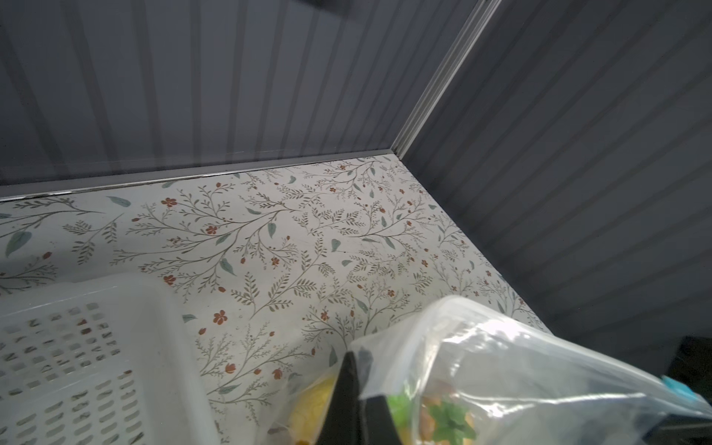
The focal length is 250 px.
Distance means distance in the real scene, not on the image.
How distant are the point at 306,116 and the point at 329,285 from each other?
339mm

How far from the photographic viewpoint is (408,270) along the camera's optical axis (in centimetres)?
51.6

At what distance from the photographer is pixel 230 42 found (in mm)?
359

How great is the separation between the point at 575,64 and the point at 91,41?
786mm

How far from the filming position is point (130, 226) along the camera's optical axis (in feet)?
1.130

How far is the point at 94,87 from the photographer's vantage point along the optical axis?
311mm

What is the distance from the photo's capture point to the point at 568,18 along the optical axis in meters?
0.498

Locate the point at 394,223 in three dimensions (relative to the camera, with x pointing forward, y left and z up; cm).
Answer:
(58.8, -8.9, -0.2)

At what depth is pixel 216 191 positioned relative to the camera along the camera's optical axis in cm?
43.5

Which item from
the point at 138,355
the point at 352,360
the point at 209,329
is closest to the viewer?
the point at 352,360

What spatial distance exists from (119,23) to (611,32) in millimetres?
774

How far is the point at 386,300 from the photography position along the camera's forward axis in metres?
0.449

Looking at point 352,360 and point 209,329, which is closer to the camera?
point 352,360

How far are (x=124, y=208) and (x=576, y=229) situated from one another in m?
0.853

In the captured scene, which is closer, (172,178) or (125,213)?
(125,213)

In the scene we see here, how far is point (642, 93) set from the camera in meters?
0.452

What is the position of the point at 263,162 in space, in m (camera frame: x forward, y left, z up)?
(0.534, 0.199, 0.121)
